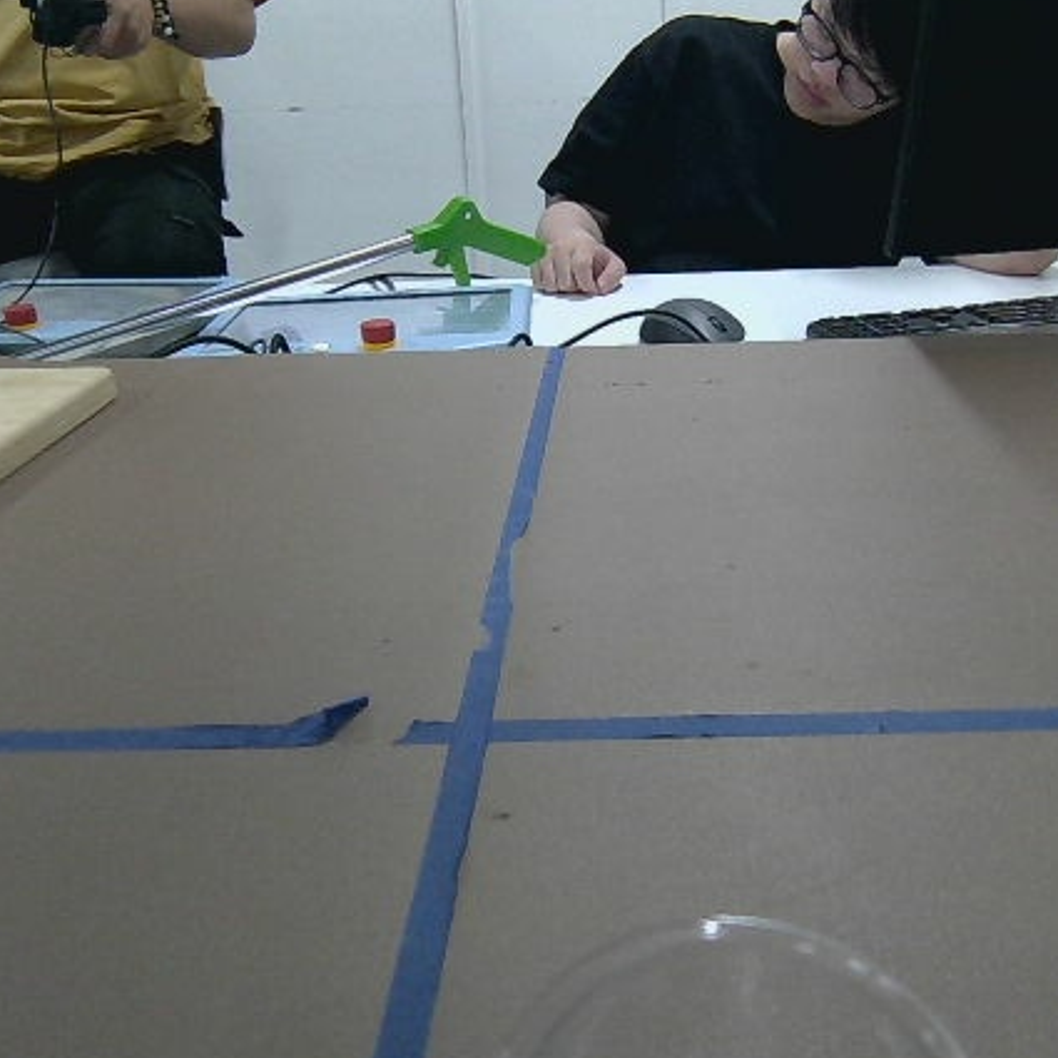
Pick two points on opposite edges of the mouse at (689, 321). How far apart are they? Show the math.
True size ≈ 8.7 cm
Opposite edges: (643, 321), (738, 321)
Size in the image = 738 - 643 = 95 px
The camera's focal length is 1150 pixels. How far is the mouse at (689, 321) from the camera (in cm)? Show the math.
Depth = focal length * true size / size in the image = 1150 * 8.7 / 95 = 105.3 cm
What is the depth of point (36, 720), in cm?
33.5
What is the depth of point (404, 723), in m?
0.329
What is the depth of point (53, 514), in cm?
47.5
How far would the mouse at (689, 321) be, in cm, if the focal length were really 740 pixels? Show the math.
Depth = focal length * true size / size in the image = 740 * 8.7 / 95 = 67.8 cm
